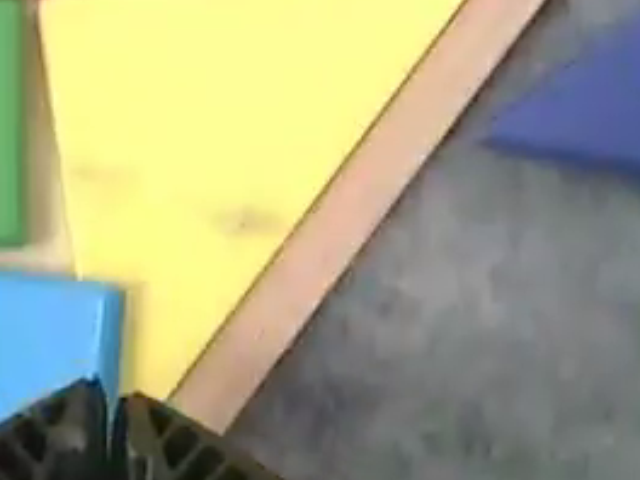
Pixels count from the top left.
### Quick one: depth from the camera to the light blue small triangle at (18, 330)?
Maybe 0.148 metres.

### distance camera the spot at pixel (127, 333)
Its depth is about 0.153 metres.

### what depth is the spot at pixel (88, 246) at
The spot at pixel (88, 246) sits about 0.153 metres away.

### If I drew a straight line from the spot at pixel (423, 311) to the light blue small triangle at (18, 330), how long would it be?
Looks like 0.062 metres.

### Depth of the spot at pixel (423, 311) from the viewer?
Maybe 0.173 metres.

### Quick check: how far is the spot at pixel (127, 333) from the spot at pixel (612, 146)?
Roughly 0.078 metres in a straight line.

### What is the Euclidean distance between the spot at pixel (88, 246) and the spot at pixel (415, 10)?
My estimate is 0.060 metres.

